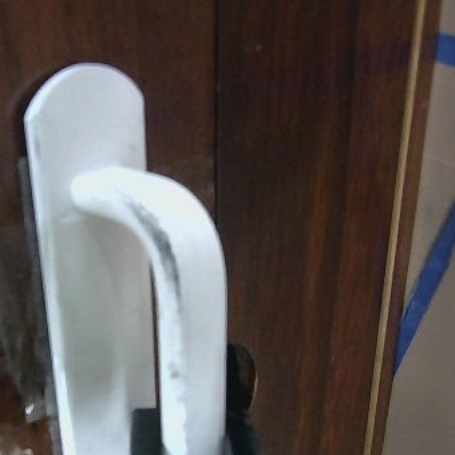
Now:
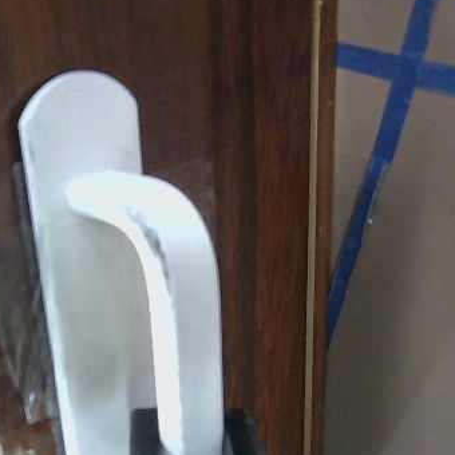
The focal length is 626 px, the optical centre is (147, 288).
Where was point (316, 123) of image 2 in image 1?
[409, 127]
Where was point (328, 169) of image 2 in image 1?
[415, 179]
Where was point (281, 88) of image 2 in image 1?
[380, 86]
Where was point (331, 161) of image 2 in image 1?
[419, 169]
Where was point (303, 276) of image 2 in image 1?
[378, 299]
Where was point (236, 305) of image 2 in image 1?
[312, 336]
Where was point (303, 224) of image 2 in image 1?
[384, 241]
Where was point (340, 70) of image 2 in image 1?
[441, 66]
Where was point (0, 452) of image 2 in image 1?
moved
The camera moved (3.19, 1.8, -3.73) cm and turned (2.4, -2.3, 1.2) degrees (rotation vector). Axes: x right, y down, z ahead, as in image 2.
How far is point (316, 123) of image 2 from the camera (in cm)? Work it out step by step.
Match in image 1: (409, 127)
Lens distortion: small
Corrected for the turn = (409, 127) rotated by (-2.4, 2.3, -1.2) degrees = (433, 146)
Parallax in x = 433 - 316 = 117 px
Pixels from centre = 433 - 147 = 286 px
Depth = (focal length · move right - pixels from centre · move ahead) / parallax = (626 · 3.19 - 286 · (-3.73)) / 117 = (1996.94 - (-1066.78)) / 117 = 3063.72 / 117 = 26.2 cm
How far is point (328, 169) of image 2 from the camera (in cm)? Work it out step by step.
Match in image 1: (415, 179)
Lens distortion: small
Corrected for the turn = (415, 179) rotated by (-2.4, 2.3, -1.2) degrees = (441, 198)
Parallax in x = 441 - 328 = 113 px
Pixels from centre = 441 - 147 = 294 px
Depth = (focal length · move right - pixels from centre · move ahead) / parallax = (626 · 3.19 - 294 · (-3.73)) / 113 = (1996.94 - (-1096.62)) / 113 = 3093.56 / 113 = 27.4 cm
